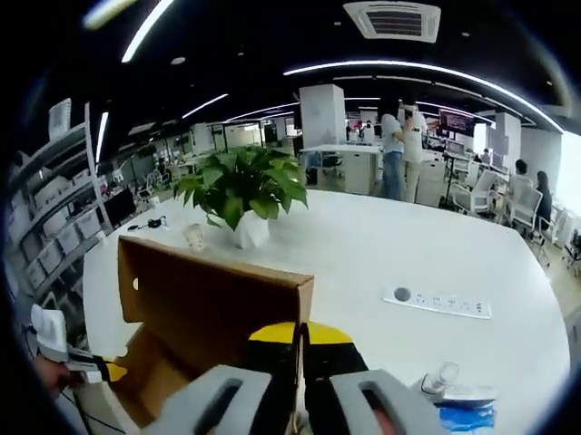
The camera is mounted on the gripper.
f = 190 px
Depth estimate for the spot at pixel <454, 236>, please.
53cm
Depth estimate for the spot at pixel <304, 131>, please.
482cm
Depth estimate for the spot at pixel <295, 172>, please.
51cm
